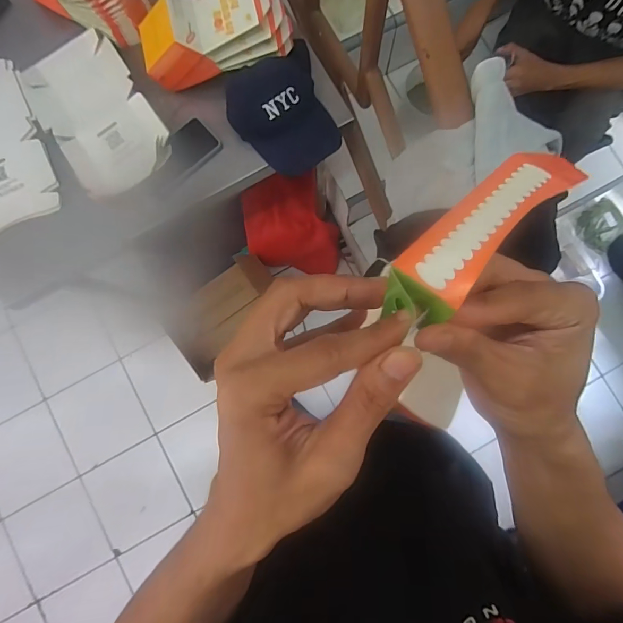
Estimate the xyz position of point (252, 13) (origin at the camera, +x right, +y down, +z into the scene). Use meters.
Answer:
(-0.093, -0.469, 0.625)

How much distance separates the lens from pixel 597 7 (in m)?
0.807

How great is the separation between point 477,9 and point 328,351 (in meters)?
1.034

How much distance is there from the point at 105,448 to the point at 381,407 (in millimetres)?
1616

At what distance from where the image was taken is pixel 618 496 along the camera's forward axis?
1.490 meters

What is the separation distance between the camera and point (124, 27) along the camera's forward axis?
0.705 metres

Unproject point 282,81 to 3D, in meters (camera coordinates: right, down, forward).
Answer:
(-0.047, -0.379, 0.658)

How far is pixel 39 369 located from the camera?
5.012 ft

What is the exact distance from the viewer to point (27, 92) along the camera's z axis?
729 millimetres

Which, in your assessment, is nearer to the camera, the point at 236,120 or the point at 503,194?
the point at 503,194

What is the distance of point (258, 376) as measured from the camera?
183 millimetres

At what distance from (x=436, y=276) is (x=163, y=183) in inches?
26.66

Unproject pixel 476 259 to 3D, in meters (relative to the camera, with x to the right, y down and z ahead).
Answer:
(0.073, -0.023, 0.178)

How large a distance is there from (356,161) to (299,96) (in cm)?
33.7

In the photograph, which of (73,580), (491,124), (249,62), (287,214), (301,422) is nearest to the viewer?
(301,422)

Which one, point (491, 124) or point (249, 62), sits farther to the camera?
point (249, 62)

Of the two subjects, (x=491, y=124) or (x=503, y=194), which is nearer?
(x=503, y=194)

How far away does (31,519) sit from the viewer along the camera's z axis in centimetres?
145.9

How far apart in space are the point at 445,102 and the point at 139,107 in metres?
0.501

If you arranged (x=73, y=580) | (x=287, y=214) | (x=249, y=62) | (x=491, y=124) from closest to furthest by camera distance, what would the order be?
(x=491, y=124) → (x=249, y=62) → (x=287, y=214) → (x=73, y=580)

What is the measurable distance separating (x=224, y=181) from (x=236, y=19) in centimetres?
25.9

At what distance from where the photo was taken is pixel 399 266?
18.1cm

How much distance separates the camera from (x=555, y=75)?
30.05 inches
